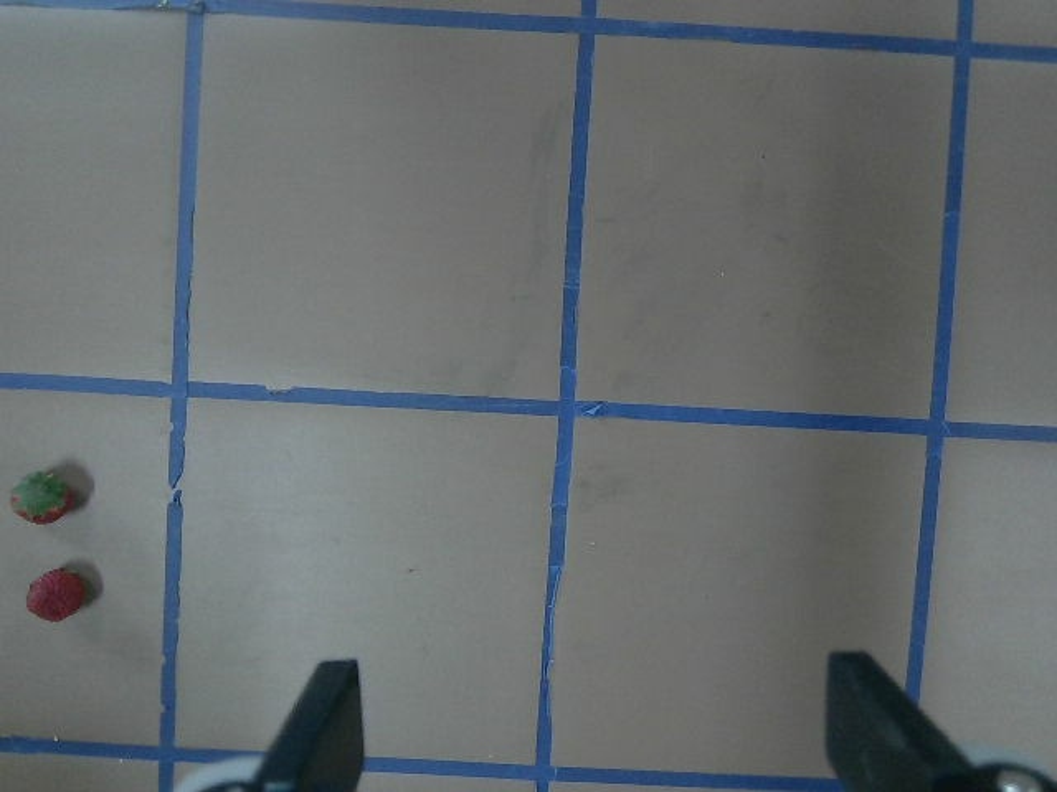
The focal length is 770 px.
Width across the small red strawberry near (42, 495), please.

3.1 centimeters

